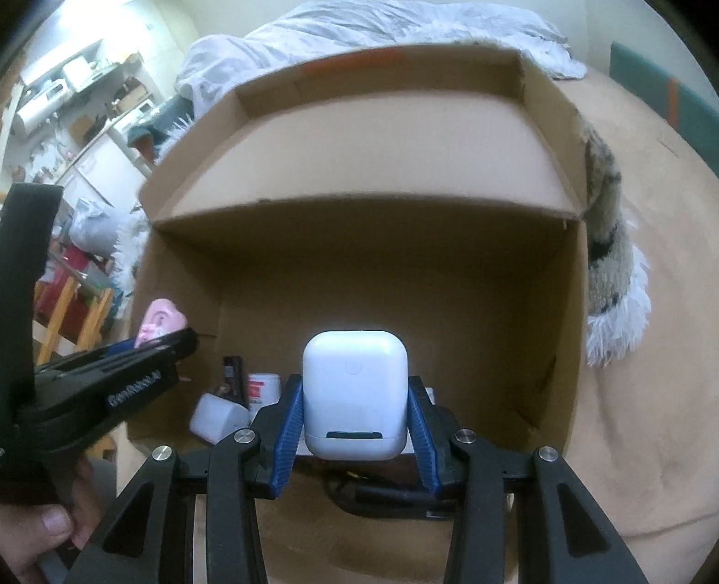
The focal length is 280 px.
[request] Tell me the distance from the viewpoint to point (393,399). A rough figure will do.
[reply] 98 mm
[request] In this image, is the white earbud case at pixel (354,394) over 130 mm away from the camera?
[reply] nope
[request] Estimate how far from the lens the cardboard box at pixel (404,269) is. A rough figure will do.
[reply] 218 mm
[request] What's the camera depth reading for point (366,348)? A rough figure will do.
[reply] 102 mm
